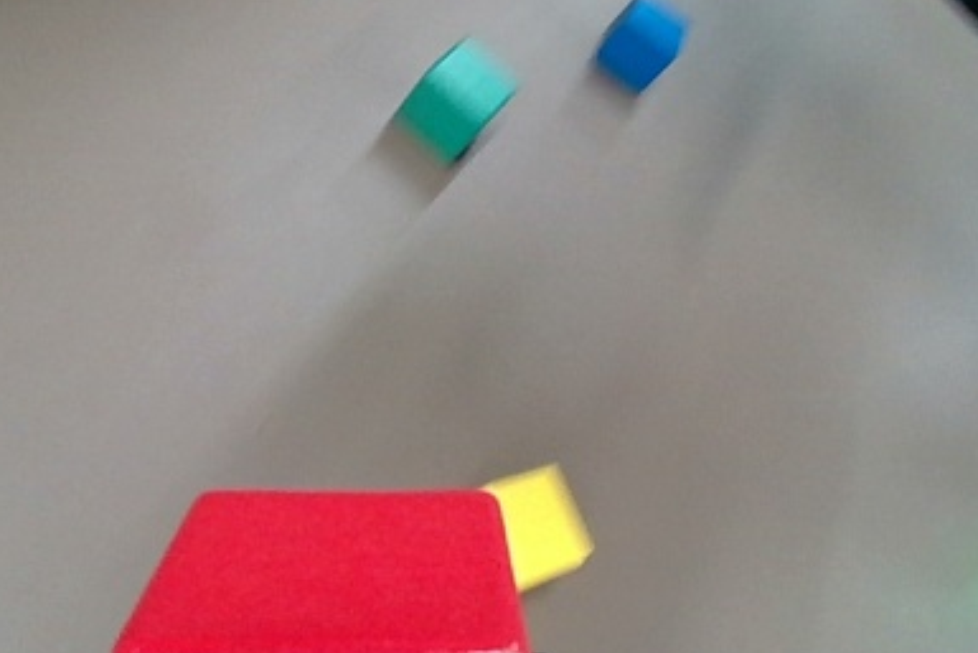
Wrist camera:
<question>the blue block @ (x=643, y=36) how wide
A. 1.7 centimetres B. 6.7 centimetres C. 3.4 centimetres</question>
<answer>B. 6.7 centimetres</answer>
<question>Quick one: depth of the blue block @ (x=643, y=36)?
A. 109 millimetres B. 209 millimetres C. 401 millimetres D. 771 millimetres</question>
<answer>D. 771 millimetres</answer>
